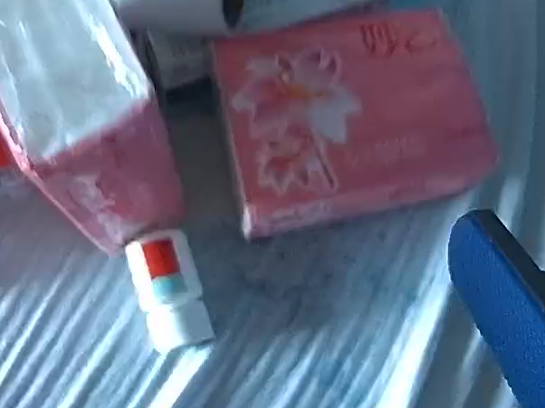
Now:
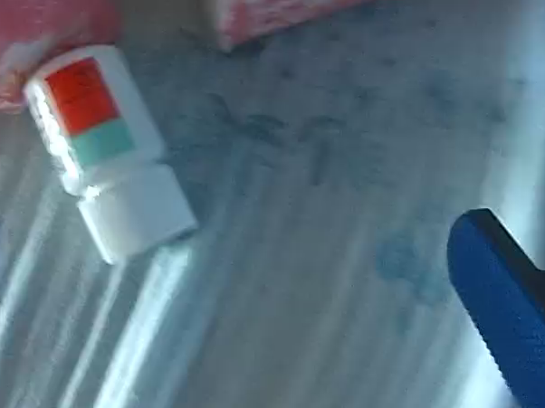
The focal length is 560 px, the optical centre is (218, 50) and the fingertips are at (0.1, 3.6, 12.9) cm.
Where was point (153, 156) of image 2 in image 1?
[195, 296]
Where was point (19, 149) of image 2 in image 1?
[112, 275]
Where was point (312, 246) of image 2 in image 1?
[279, 358]
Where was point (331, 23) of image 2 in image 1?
[314, 231]
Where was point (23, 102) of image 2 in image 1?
[123, 252]
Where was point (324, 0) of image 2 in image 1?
[307, 222]
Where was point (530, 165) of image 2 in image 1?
[425, 331]
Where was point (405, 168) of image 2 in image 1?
[344, 322]
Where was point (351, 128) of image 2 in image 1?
[316, 293]
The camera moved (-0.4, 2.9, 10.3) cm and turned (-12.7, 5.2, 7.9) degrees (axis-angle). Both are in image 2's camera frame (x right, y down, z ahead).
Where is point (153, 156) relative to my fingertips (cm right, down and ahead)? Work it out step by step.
Same point in image 1: (195, 296)
Lens distortion: too large to triangulate
Depth by eye ≈ 13.2 cm
Right of the camera = (x - centre x) * depth / focal length = (153 - 218) * 13.2 / 560 = -1.5 cm
Down from the camera = (y - centre y) * depth / focal length = (156 - 50) * 13.2 / 560 = 2.5 cm
Offset = (right, down, depth) - fingertips = (-1.5, 2.5, 13.2) - (0.1, 3.6, 12.9) = (-1.6, -1.1, 0.3) cm
Is that point where the fingertips would close? maybe
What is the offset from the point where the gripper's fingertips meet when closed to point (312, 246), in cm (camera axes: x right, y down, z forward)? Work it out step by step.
Same point in image 1: (279, 358)
Lens distortion: too large to triangulate
Depth by eye ≈ 13.8 cm
Right of the camera ≈ 2.5 cm
Down from the camera ≈ 5.1 cm
Offset = (right, down, depth) - fingertips = (2.5, 5.1, 13.8) - (0.1, 3.6, 12.9) = (2.4, 1.5, 0.9) cm
Is that point where the fingertips would close? maybe
